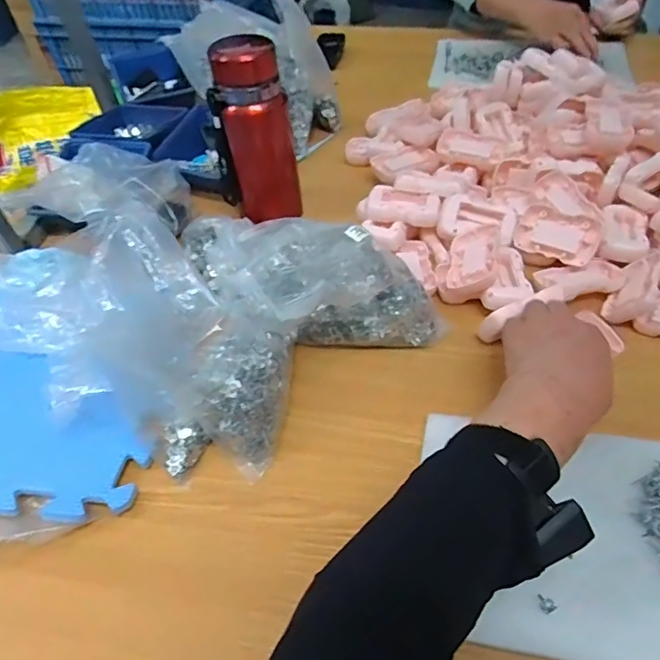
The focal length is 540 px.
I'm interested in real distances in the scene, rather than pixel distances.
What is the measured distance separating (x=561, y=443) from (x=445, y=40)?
3.238 ft

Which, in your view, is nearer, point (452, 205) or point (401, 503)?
point (401, 503)

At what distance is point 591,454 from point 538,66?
602mm

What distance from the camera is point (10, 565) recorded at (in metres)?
0.436

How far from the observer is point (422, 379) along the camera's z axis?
0.544 metres

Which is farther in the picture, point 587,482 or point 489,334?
point 489,334

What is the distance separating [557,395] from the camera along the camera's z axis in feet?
1.177

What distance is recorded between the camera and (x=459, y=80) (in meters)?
0.998

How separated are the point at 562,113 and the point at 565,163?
0.289ft

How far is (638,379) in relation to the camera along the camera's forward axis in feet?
1.686

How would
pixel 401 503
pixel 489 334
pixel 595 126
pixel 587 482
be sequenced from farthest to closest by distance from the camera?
pixel 595 126 → pixel 489 334 → pixel 587 482 → pixel 401 503

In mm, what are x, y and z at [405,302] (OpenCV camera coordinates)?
(74, -25, 528)

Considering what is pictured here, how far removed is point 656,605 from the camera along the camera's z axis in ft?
1.221

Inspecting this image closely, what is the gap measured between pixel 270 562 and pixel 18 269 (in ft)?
1.496

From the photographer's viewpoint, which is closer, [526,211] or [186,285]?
[186,285]

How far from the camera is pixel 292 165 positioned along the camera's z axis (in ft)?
2.296

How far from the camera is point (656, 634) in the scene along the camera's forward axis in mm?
370

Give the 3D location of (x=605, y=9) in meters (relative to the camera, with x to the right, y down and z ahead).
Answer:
(0.520, -0.597, 1.058)

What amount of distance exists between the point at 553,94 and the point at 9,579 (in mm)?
817

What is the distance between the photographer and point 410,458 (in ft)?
1.555

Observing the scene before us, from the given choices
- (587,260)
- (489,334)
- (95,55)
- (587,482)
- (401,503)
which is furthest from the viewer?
(95,55)

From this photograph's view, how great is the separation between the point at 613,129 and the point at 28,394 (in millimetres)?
726

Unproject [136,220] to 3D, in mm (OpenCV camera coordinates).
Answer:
(-155, -86, 457)
